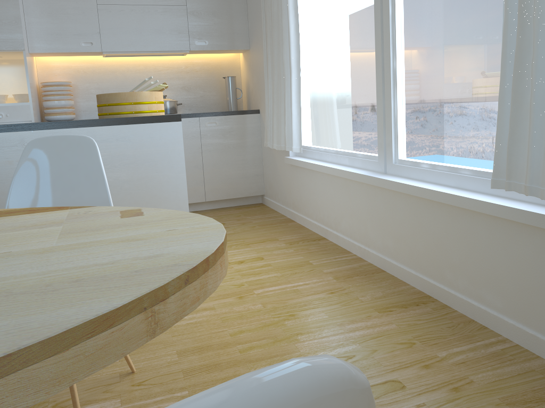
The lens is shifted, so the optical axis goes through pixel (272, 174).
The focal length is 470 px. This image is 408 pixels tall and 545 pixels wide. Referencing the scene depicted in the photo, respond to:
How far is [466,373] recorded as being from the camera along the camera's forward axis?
1641 millimetres

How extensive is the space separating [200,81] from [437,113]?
3.20 metres

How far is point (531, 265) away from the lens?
5.65ft

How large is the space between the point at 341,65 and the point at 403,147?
848 mm

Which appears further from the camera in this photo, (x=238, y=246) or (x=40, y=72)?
(x=40, y=72)

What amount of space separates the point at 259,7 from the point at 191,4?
686mm

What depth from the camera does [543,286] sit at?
1.69 m

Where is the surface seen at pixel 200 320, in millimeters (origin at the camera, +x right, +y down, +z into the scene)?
(-333, 678, 2178)

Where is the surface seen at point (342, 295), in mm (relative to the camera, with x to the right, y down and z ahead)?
(353, 610, 2377)

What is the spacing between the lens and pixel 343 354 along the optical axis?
181cm

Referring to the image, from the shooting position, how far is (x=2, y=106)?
154 inches

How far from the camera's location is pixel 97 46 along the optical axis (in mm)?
4257

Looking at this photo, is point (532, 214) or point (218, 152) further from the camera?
point (218, 152)

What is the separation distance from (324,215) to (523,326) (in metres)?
1.75

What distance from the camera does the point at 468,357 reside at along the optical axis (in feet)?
5.70

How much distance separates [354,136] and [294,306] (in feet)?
4.16

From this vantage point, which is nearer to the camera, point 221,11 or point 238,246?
point 238,246

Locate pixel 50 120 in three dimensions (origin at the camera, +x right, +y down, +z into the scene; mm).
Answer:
(-2038, -497, 4331)

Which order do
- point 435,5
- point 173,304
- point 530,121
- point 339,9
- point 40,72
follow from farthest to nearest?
point 40,72, point 339,9, point 435,5, point 530,121, point 173,304

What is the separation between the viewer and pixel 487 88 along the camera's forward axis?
6.44ft

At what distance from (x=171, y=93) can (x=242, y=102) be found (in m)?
0.77

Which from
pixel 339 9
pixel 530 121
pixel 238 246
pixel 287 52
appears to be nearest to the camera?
pixel 530 121

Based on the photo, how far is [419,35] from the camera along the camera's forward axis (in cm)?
235
